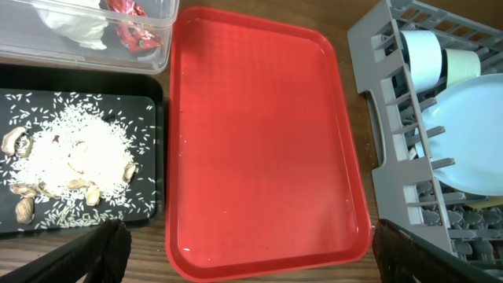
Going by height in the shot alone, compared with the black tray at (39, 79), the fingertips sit lower.
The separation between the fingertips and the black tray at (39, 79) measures 13.4 inches.
